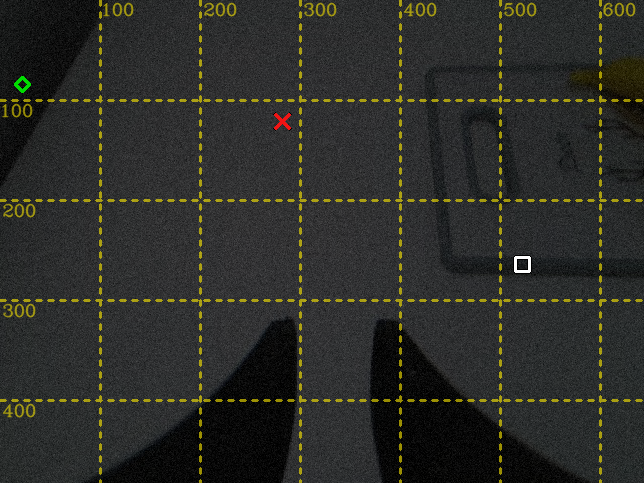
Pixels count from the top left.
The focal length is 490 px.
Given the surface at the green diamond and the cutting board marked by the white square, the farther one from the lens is the surface at the green diamond.
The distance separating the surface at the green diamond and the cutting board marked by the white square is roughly 21.4 inches.
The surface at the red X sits 19.0 inches from the camera.
